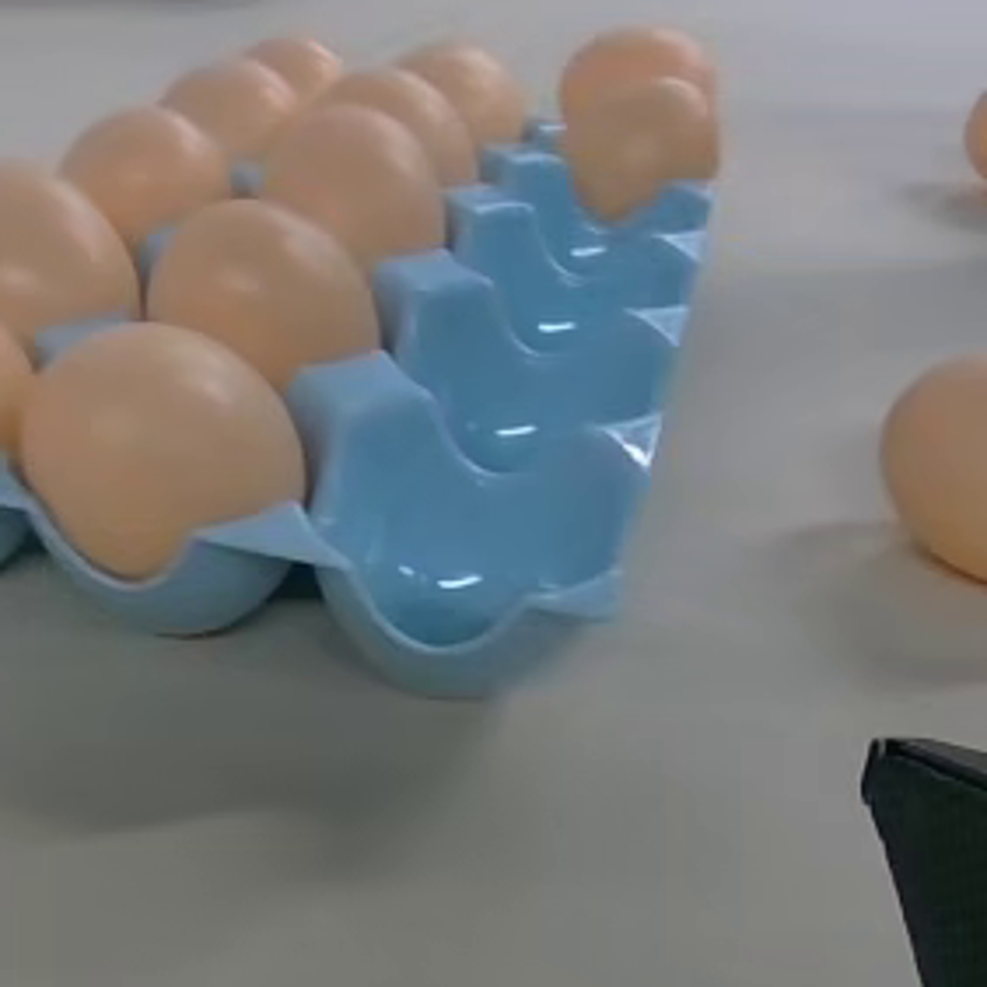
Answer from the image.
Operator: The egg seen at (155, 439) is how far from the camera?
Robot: 19.6 cm
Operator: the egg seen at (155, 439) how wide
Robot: 3.7 cm
